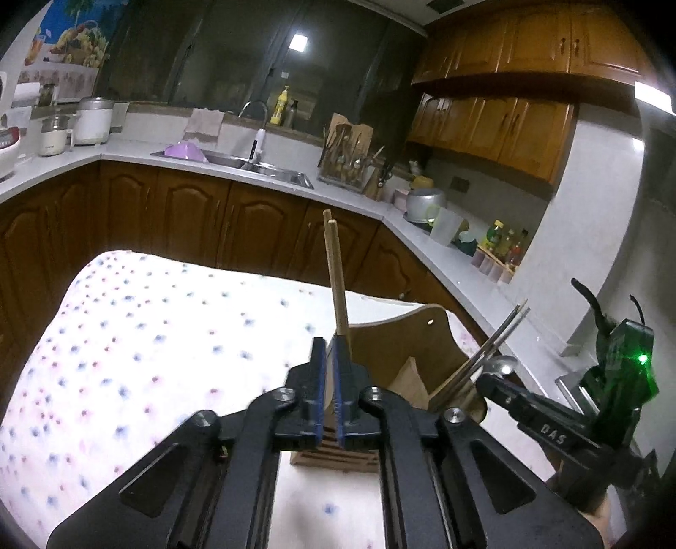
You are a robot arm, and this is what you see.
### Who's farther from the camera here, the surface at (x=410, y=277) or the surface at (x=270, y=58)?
surface at (x=270, y=58)

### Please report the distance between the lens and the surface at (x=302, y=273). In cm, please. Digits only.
130

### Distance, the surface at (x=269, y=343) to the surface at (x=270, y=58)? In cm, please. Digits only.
180

